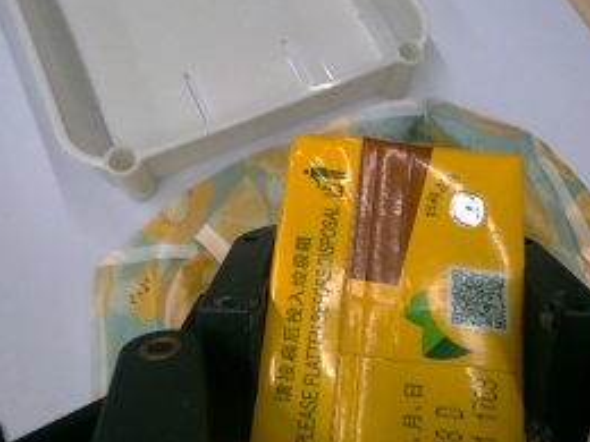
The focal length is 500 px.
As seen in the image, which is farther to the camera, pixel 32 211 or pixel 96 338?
pixel 32 211

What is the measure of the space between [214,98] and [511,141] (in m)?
0.169

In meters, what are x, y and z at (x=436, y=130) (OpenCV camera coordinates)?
(0.067, -0.043, 0.228)

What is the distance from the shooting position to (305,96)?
259 mm

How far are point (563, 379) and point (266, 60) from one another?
27.3cm

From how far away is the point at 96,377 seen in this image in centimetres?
24.6

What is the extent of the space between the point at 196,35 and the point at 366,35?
107 mm

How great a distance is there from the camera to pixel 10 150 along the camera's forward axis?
0.285 m

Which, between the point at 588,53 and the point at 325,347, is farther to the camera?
the point at 588,53

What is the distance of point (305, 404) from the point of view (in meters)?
0.075

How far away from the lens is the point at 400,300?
0.079 meters

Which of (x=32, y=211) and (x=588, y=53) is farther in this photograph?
(x=588, y=53)

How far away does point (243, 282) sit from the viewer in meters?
0.080

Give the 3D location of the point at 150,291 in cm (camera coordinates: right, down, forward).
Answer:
(-7.2, 3.5, 25.3)

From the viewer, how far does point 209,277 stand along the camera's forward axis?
0.209 metres

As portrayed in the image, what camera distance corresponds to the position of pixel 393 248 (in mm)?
82

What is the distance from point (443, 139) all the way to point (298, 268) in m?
0.172

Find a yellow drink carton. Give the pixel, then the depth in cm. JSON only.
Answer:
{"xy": [393, 295], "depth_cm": 7.9}
